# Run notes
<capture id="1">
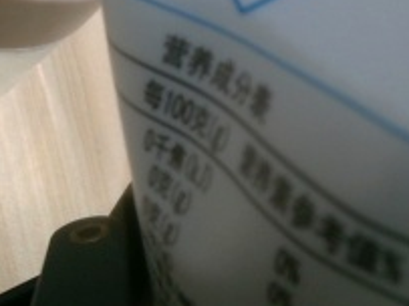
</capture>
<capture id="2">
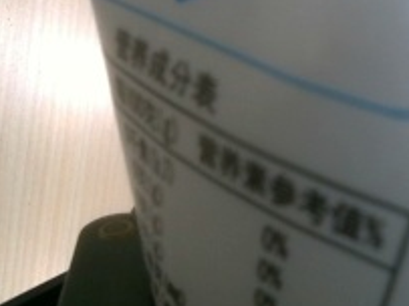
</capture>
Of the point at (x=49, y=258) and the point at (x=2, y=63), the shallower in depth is the point at (x=2, y=63).
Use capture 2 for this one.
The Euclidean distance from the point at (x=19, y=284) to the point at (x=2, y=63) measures 4.5 inches.
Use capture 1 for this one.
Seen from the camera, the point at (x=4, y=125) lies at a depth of 6.4 inches.
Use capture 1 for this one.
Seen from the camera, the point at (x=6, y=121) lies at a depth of 6.5 inches.
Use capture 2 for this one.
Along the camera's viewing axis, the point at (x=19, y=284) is 9.5 inches out.
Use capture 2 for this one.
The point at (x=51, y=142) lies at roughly 9.7 inches from the camera.
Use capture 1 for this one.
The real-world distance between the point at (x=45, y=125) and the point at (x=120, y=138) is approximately 1.4 inches.
